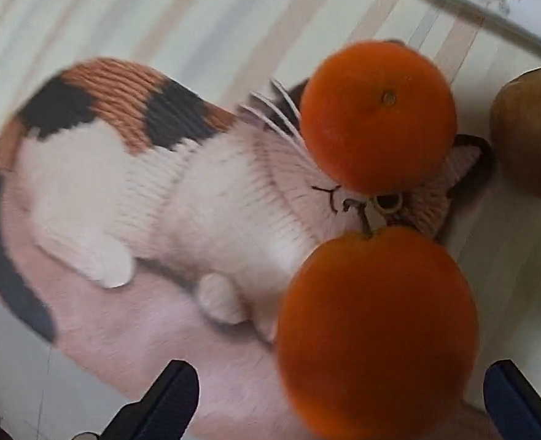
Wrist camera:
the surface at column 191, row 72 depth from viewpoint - 16.5 cm
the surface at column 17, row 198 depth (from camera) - 17.2 cm
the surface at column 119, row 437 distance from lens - 7.0 cm
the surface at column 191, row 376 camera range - 10.2 cm
